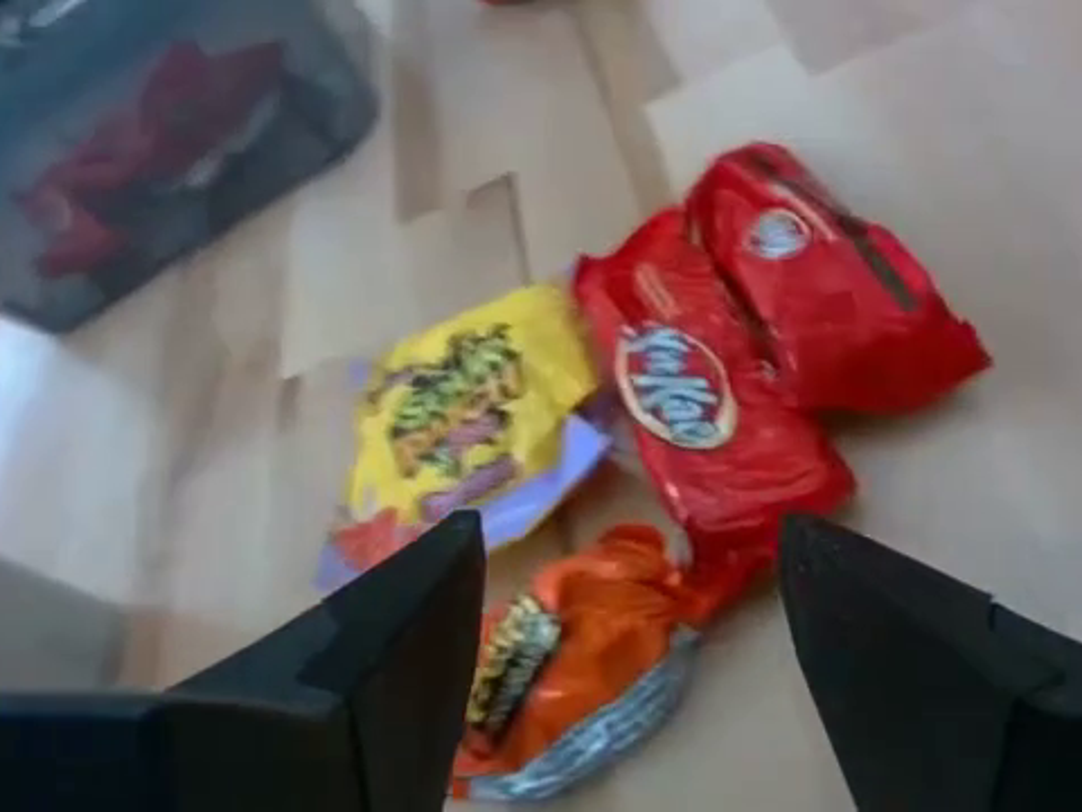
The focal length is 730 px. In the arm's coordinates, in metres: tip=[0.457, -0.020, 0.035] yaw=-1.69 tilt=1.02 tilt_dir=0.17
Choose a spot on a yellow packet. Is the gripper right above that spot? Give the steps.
Yellow packet: pixel (454, 407)
Spot straight below the gripper: (674, 584)
Error right in the image: about -0.051 m
Error up in the image: about 0.053 m
Image right, in the arm's axes = (cos(yaw), sin(yaw)) = (cos(-1.69), sin(-1.69)) = (-0.119, -0.993)
Image up, in the arm's axes = (-sin(yaw), cos(yaw)) = (0.993, -0.119)
Move = error right * image right + error up * image up = -0.051 * (-0.119, -0.993) + 0.053 * (0.993, -0.119) = (0.059, 0.044) m
Goal = tip + move = (0.457, -0.020) + (0.059, 0.044) = (0.516, 0.024) m
Length of the move = sqrt(0.059^2 + 0.044^2) = 0.074 m
Lined up (within 0.02 m)? 0.074 >= 0.02, so no
